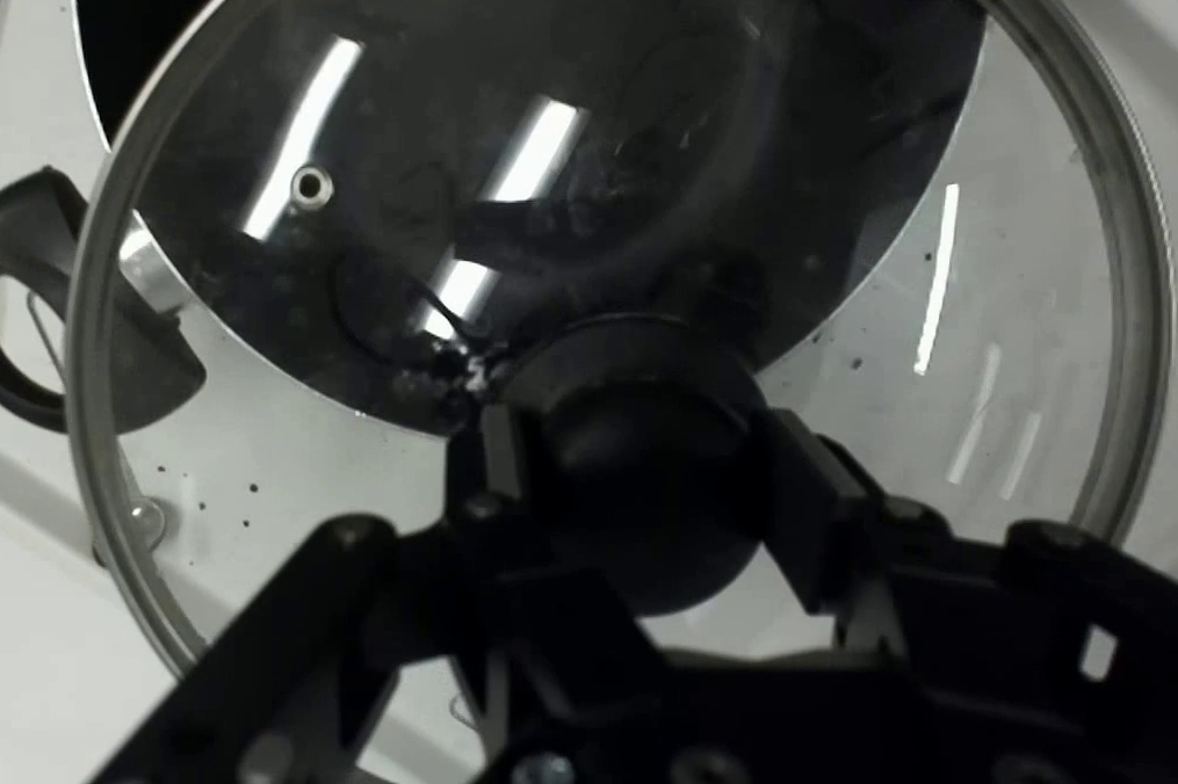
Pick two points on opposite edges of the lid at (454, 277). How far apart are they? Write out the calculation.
True span ≈ 25.0 cm
Endpoints: (69, 332), (1149, 178)
Span in pixels = √((1149 - 69)² + (332 - 178)²) = 1091 px
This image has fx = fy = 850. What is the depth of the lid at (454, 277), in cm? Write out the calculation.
Distance from the camera = focal length · true span / span in pixels = 850 · 25.0 / 1091 = 19.5 cm
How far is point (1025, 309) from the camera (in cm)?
35.6
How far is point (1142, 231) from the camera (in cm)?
18.9
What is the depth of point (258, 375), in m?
0.384
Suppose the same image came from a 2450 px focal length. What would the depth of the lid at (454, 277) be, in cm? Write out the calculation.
Distance from the camera = focal length · true span / span in pixels = 2450 · 25.0 / 1091 = 56.1 cm
